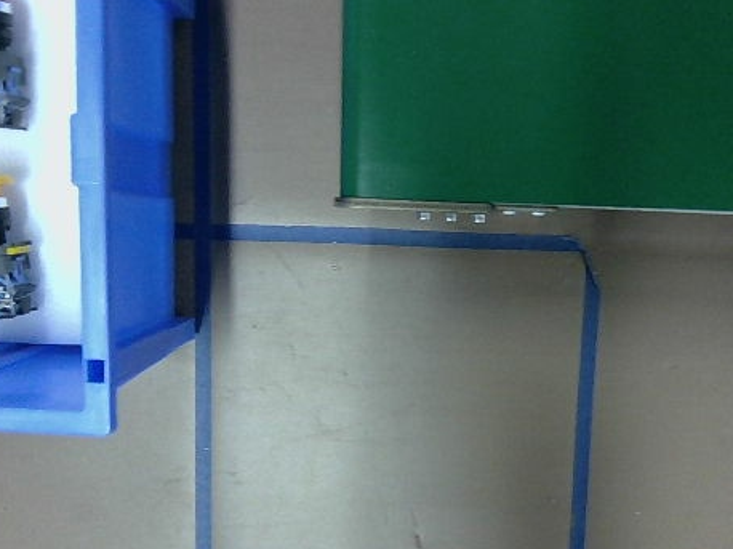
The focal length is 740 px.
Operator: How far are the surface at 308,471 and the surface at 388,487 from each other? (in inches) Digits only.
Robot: 2.1
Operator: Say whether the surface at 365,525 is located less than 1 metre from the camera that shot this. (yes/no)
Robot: Yes.
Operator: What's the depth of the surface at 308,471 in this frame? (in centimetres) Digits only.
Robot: 47.1
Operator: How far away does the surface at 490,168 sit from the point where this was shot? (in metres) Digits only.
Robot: 0.378
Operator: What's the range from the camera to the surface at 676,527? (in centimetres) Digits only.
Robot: 46.3
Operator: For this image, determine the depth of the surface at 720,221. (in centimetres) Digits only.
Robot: 44.6
